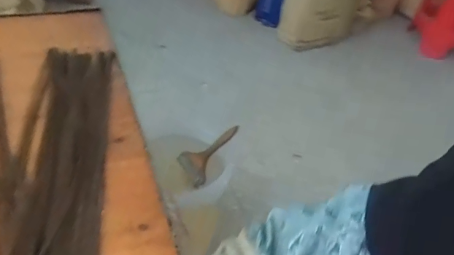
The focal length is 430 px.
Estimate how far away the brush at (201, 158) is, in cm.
115.1
